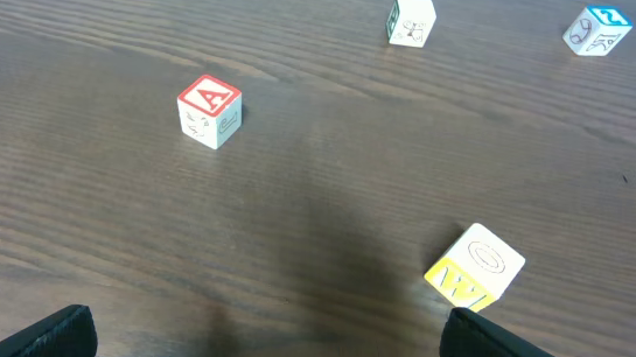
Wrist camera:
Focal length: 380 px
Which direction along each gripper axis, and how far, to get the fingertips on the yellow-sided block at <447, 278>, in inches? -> right: 3.7, down: 2.1, forward: 3.3
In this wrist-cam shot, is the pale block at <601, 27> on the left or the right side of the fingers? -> right
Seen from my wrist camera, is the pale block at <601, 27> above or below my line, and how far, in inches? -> up: 2.3
